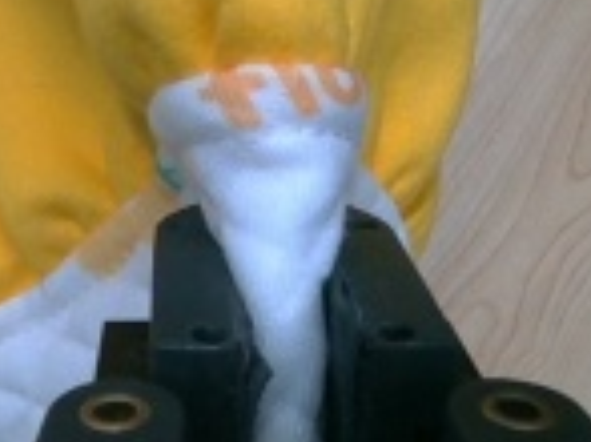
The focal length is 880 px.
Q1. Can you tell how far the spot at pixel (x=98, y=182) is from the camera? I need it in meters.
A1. The spot at pixel (x=98, y=182) sits about 0.124 meters away.

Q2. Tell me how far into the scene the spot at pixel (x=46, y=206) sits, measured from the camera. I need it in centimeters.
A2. The depth is 12.6 centimeters.

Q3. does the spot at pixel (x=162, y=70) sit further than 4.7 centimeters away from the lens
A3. yes

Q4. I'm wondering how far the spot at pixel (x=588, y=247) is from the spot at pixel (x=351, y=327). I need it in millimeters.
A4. Close to 220 millimeters.

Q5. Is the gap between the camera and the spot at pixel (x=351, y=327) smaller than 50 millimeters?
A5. no

